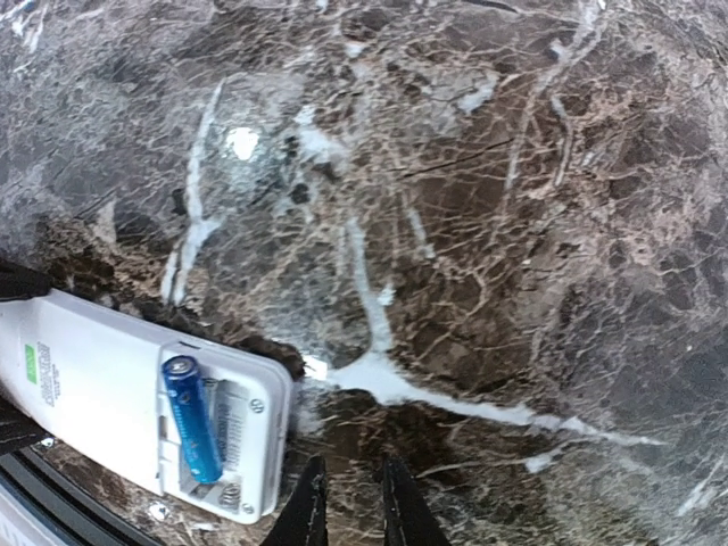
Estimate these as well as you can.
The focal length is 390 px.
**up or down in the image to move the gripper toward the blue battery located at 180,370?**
up

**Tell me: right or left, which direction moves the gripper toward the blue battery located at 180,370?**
left

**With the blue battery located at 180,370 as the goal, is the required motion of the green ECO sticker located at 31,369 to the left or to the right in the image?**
right

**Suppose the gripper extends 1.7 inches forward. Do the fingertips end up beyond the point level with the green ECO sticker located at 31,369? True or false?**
true

